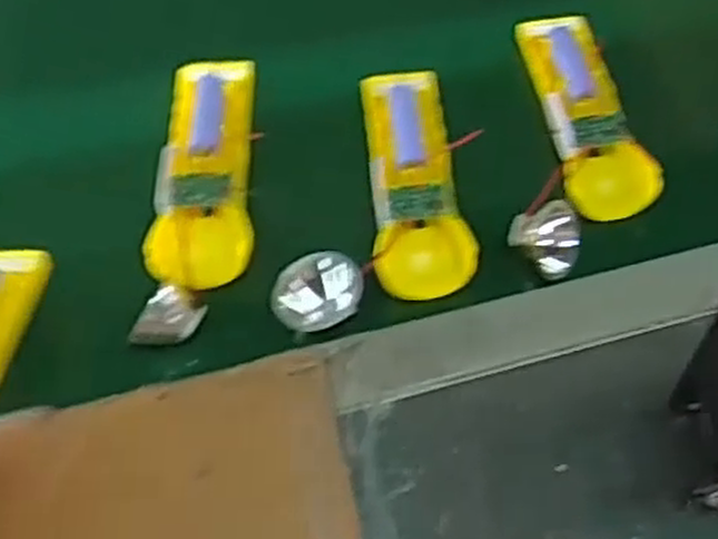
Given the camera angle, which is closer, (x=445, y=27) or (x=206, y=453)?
(x=206, y=453)

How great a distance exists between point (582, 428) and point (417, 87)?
228 millimetres

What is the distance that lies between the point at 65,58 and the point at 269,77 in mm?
149

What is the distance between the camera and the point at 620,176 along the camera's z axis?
1.599 ft

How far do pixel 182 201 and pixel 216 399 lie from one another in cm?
12.2

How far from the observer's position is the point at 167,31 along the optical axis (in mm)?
644

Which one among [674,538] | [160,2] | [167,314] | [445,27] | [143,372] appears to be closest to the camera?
[674,538]

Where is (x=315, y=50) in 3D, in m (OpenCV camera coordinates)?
(-0.028, -0.150, 0.617)

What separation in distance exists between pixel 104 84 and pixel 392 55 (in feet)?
0.678

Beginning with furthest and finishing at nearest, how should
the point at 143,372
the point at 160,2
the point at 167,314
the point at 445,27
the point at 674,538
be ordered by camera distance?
the point at 160,2 → the point at 445,27 → the point at 143,372 → the point at 167,314 → the point at 674,538

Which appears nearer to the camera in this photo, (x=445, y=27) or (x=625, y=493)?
(x=625, y=493)

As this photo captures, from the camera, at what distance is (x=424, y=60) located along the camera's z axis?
584 mm

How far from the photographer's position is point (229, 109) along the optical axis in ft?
1.770

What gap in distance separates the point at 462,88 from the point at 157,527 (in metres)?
0.319

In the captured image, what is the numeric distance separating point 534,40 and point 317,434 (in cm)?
28.6

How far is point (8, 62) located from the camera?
0.666 metres

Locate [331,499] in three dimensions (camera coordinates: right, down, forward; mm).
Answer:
(-12, 108, 417)

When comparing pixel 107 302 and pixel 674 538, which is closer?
pixel 674 538

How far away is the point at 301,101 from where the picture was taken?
616 millimetres

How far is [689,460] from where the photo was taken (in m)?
0.414

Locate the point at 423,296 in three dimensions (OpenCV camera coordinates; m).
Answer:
(0.035, 0.015, 0.470)

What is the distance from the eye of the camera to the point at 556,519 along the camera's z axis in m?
0.413

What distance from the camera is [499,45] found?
563mm
